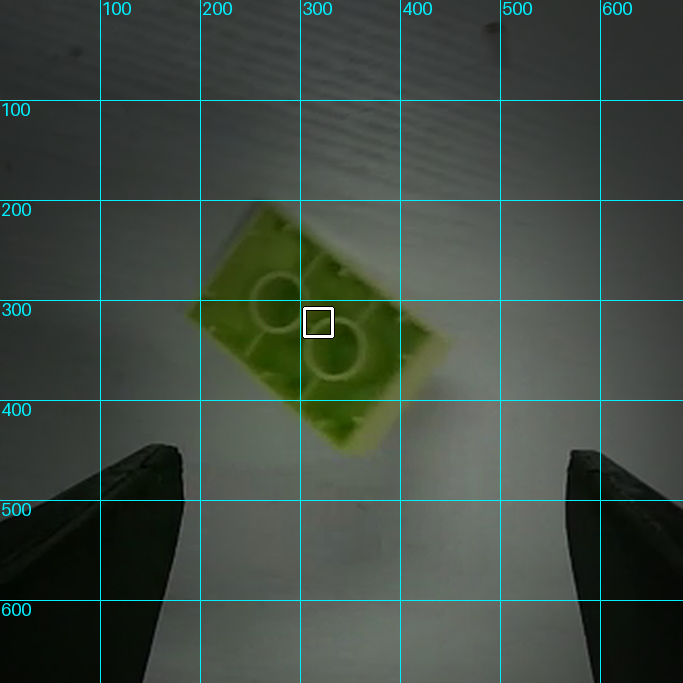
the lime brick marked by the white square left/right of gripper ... left
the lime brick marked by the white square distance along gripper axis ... 33 millimeters
